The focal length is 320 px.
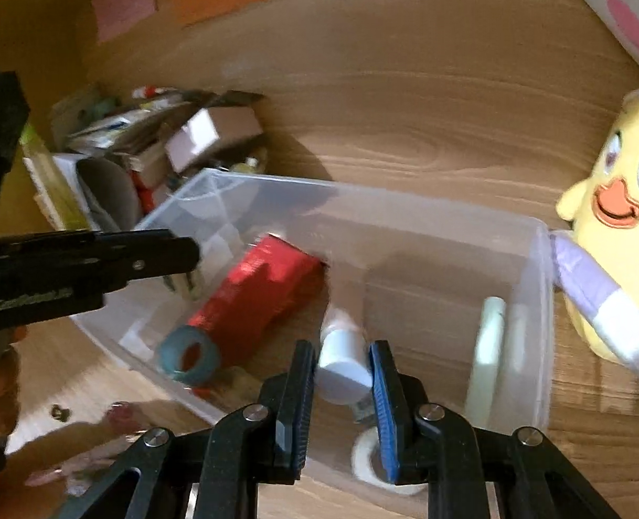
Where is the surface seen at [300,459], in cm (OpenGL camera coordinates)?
(-0.5, -4.9, -6.9)

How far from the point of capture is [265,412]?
0.078 m

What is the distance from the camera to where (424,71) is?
220 millimetres

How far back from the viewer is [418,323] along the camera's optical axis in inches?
8.24

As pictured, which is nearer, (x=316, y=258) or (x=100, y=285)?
(x=100, y=285)

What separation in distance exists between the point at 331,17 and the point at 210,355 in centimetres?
27.8

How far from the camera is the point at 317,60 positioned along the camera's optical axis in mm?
253

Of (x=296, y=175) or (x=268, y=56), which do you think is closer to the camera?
(x=268, y=56)

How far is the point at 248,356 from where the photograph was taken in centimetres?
20.4

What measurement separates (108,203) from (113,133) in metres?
0.077

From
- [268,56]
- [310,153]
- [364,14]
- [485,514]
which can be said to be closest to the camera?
[485,514]

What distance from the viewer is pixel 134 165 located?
291 mm

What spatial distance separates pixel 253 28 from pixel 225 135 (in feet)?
0.372

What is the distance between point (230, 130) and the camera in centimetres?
28.4

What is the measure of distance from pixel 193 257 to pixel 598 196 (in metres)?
0.237

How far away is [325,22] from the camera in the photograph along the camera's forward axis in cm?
22.4

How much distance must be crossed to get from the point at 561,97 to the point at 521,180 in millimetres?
86

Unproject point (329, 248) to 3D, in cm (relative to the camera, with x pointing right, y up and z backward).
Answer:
(0.7, 0.8, -25.2)

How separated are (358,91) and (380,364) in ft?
0.796

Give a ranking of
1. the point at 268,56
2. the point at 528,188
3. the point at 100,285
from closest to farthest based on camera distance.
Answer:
the point at 100,285 → the point at 528,188 → the point at 268,56

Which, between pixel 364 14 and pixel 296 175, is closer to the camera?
pixel 364 14

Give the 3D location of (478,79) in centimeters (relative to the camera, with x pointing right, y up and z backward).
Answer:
(12.2, 14.3, -20.4)

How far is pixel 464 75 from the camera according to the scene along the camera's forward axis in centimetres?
20.7
